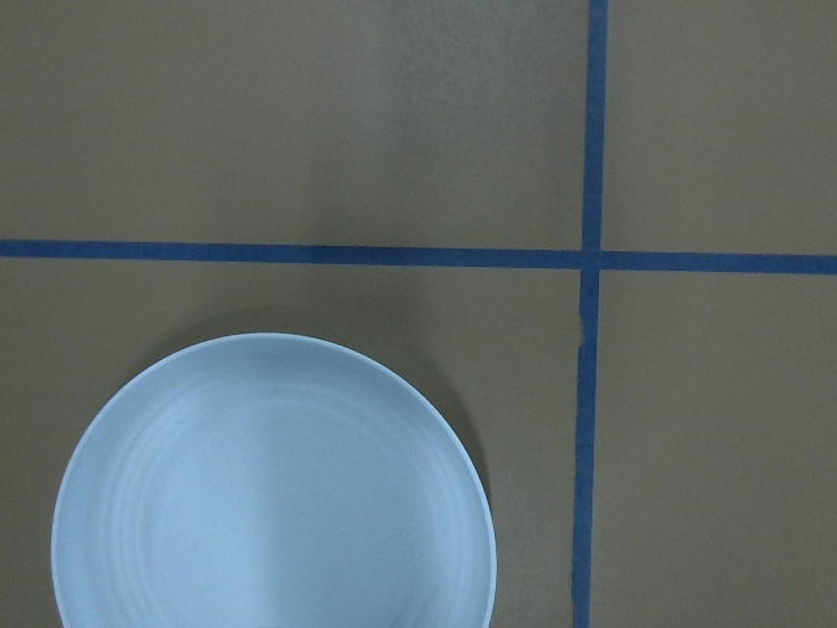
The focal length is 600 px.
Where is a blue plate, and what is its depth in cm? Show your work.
Pixel: (268, 483)
Edge pixels: (63, 480), (478, 480)
Size in pixels = 478 - 63 = 415 px
Physical size: about 21.8 cm
Depth = focal length * physical size / size in pixels = 600 * 21.8 / 415 = 31.5 cm
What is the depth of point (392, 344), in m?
0.331
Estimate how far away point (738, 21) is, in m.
0.318
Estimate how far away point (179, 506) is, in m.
0.333
